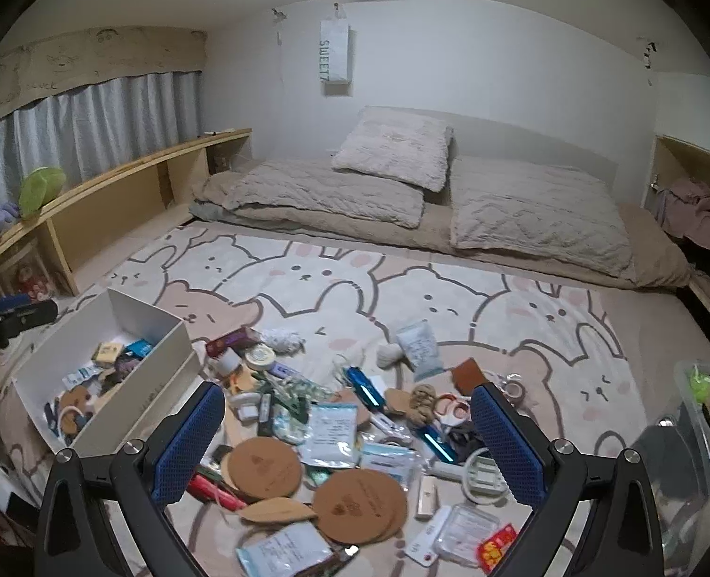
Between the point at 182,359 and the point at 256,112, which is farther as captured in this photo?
the point at 256,112

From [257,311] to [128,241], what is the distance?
2.254 ft

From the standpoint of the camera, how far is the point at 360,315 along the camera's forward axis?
0.58 metres

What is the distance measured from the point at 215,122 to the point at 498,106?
1.34m

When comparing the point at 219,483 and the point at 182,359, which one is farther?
the point at 182,359

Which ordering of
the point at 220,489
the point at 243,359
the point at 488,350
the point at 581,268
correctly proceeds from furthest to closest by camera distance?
the point at 581,268 → the point at 488,350 → the point at 243,359 → the point at 220,489

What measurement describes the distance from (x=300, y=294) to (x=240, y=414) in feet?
1.08

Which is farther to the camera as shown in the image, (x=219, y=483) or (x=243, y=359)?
(x=243, y=359)

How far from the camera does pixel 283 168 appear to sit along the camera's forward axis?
0.94 meters

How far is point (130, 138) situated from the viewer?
32.57 inches

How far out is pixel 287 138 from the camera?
1.20 metres

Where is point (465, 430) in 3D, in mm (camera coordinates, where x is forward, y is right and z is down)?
(343, 153, 193)

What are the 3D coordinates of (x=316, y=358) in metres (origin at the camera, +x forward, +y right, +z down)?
(0.492, -0.067, 0.120)

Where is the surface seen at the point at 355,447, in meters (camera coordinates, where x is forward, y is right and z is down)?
(0.332, 0.002, 0.202)

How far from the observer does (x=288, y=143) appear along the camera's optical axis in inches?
47.85

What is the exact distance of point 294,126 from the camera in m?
1.16

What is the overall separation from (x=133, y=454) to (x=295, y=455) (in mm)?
331

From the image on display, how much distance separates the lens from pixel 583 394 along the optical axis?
389 mm

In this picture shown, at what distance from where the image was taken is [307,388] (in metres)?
0.42

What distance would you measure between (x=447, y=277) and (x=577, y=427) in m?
0.47

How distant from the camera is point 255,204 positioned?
0.91 m

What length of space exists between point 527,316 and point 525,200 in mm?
409

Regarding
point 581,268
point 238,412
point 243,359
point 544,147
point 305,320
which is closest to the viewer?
point 238,412
